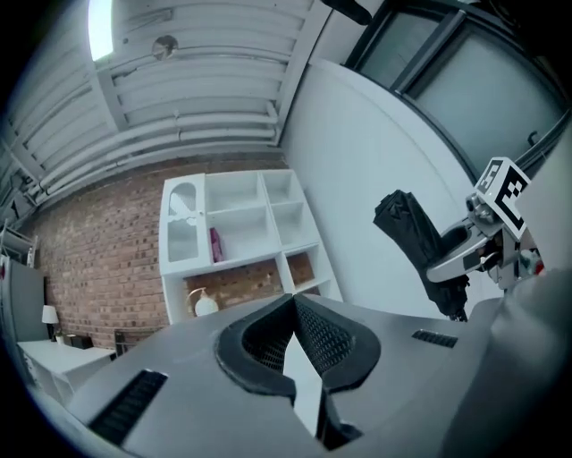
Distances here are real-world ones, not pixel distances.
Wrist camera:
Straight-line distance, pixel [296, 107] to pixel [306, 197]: 93.7 centimeters.
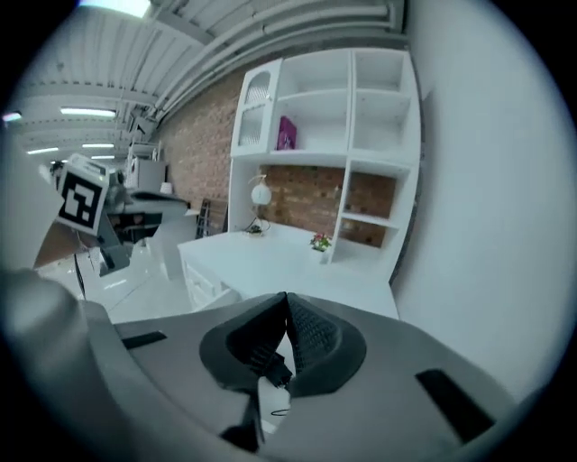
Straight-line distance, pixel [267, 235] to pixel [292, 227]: 18.5 centimeters.
